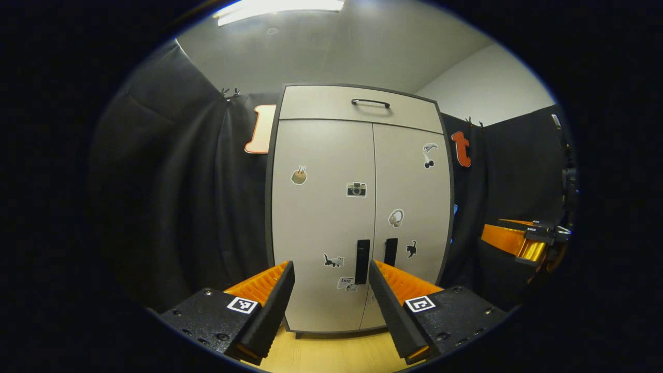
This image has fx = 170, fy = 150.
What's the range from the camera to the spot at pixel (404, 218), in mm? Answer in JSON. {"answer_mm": 385}
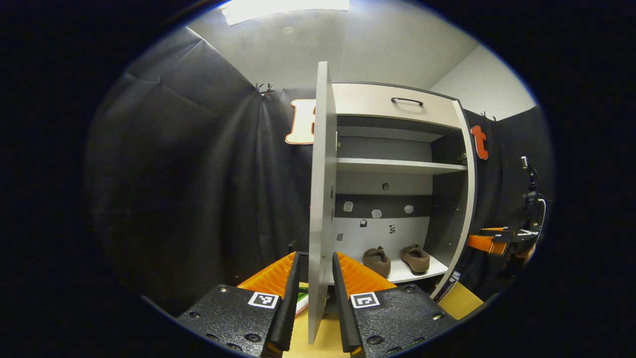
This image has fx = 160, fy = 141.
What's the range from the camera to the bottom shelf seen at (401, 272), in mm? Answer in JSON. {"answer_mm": 437}
